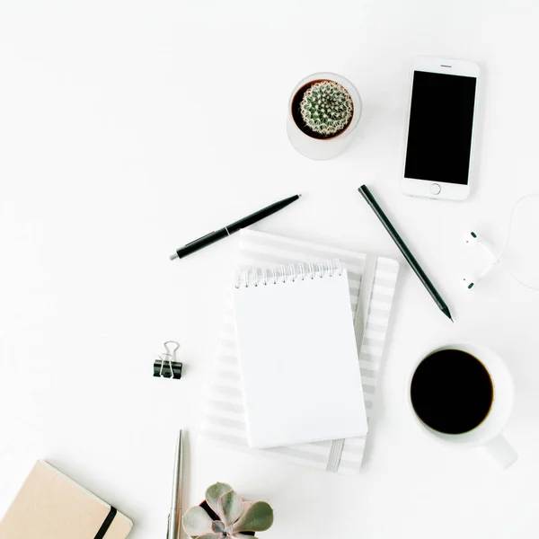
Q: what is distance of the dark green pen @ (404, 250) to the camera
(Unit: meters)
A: 0.714
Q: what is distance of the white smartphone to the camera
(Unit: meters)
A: 0.720
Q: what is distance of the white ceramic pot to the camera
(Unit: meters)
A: 0.688
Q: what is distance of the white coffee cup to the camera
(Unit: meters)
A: 0.665
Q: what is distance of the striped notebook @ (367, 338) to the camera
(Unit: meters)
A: 0.711
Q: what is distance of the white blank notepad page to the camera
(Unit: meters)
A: 0.691
